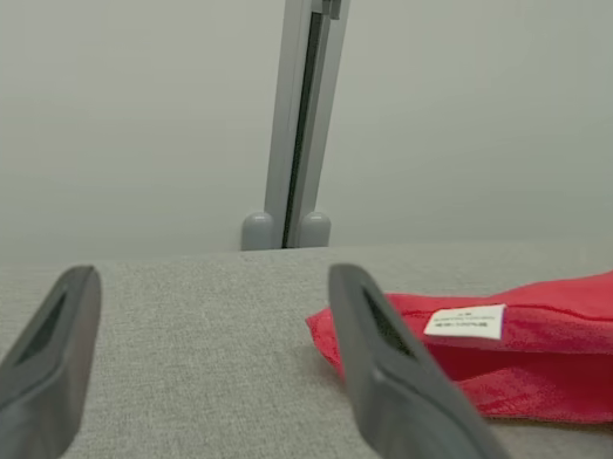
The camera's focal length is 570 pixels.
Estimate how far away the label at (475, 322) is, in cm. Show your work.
Real span ≈ 2.9 cm
Edge pixels: (427, 322), (502, 322)
Apparent span = 502 - 427 = 75 px
Depth = focal length * real span / apparent span = 570 * 2.9 / 75 = 22.0 cm
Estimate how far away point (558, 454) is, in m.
0.223
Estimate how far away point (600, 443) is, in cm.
22.9
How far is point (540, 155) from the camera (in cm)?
75.2
